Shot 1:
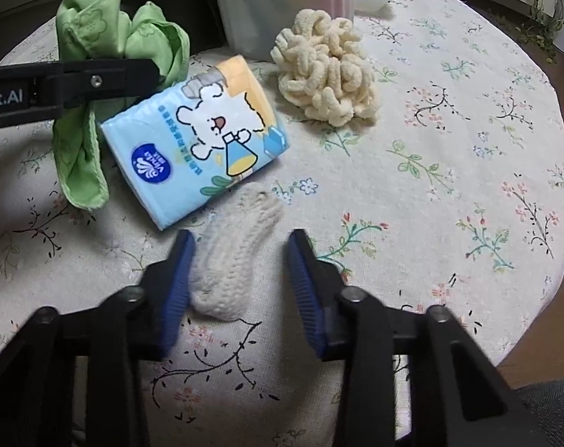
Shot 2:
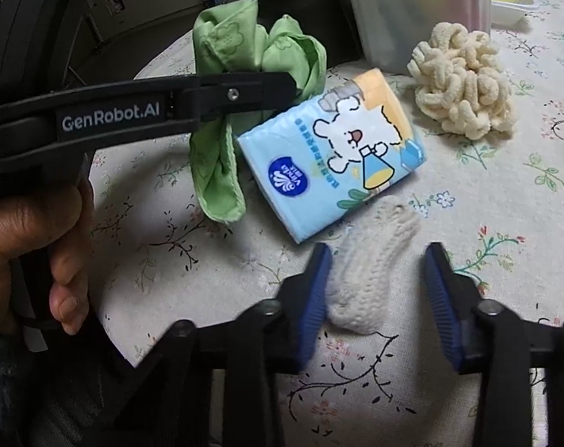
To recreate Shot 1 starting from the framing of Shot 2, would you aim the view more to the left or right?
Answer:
right
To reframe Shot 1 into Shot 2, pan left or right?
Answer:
left
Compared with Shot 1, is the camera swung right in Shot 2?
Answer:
no
